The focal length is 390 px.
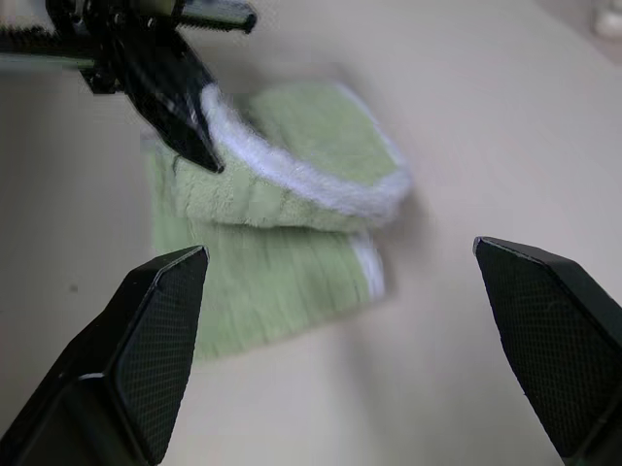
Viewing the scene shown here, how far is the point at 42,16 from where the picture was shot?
0.160m

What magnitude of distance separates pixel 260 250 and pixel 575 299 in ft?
0.565

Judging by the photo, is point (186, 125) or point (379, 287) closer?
point (186, 125)

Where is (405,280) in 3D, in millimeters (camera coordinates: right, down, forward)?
(58, 28, 223)

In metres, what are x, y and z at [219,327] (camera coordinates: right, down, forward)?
(-0.046, 0.051, 0.201)

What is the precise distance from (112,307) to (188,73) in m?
0.118

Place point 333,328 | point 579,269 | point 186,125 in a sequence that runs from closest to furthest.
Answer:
1. point 579,269
2. point 186,125
3. point 333,328

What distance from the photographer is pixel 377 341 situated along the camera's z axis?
0.667ft

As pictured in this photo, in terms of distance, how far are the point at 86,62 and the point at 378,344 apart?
0.191 meters

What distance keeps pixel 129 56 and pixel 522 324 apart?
0.164 m

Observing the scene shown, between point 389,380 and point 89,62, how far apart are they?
7.95 inches

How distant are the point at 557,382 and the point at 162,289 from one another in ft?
0.247

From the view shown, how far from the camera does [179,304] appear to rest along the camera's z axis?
0.080 meters

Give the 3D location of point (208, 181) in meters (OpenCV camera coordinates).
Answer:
(-0.042, -0.022, 0.163)

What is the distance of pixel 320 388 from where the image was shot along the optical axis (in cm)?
18.9

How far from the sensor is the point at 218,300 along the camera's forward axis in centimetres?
20.9

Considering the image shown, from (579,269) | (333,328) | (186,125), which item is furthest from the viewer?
(333,328)

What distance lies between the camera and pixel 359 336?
0.204 meters

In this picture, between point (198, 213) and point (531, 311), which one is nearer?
point (531, 311)

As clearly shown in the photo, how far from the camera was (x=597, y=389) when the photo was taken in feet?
0.200

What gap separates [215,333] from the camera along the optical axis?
20.0 cm

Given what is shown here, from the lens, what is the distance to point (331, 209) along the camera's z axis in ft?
0.575

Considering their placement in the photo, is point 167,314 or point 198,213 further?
point 198,213
